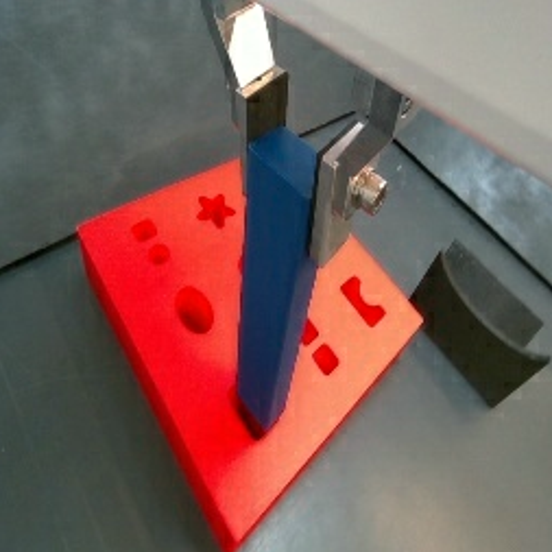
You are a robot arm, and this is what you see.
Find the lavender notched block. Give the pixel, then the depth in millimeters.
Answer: There isn't a lavender notched block in this view.
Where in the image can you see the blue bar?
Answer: (273, 271)
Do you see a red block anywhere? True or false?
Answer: True
